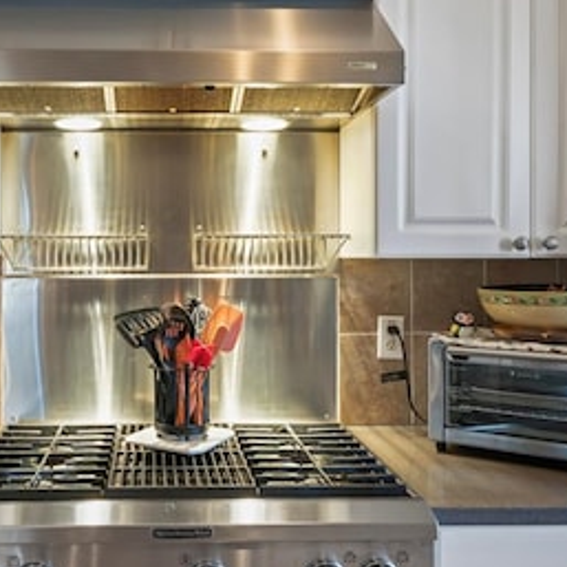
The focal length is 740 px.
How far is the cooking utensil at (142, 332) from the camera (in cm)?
174.8
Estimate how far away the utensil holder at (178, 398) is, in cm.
170.8
